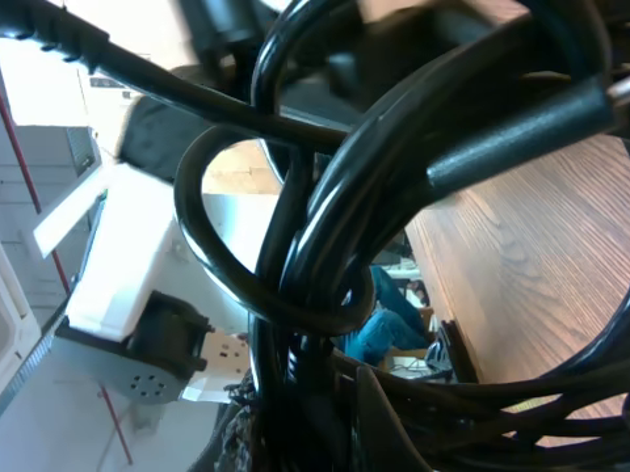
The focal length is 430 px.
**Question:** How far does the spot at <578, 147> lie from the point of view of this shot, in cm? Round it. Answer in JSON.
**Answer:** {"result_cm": 34}

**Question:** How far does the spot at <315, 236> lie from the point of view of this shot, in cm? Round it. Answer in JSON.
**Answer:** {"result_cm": 8}

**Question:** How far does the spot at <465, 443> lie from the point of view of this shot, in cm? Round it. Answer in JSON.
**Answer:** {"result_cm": 11}

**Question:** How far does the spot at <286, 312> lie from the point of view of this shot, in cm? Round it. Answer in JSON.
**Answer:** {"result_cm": 8}

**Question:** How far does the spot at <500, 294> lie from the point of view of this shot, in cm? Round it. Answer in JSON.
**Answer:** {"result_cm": 48}

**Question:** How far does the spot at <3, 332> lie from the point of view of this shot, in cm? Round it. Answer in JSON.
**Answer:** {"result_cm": 209}

